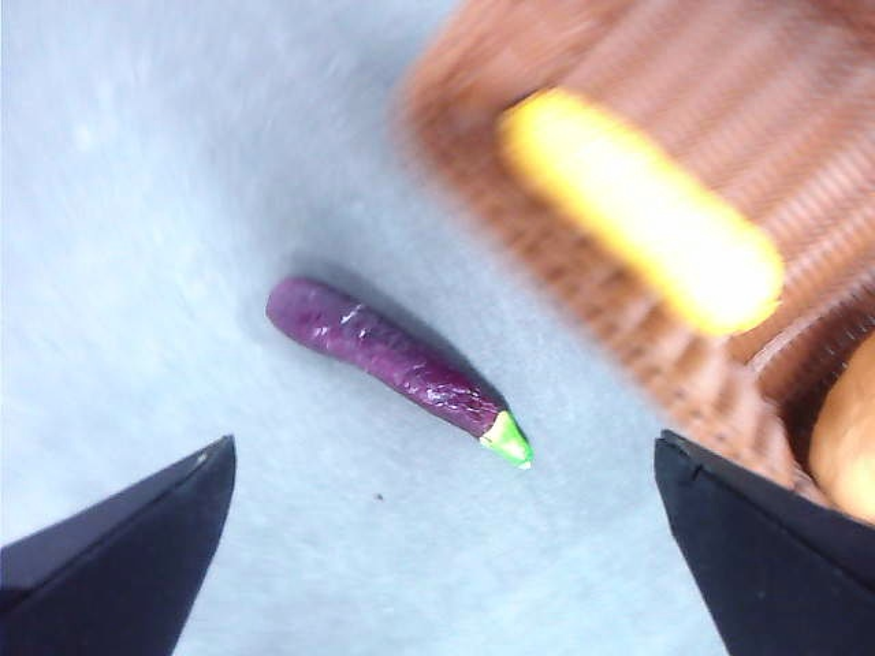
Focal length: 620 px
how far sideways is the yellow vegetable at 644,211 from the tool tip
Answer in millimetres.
right 85 mm
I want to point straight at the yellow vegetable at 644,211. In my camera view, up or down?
up
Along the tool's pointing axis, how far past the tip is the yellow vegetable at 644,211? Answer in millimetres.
about 156 mm
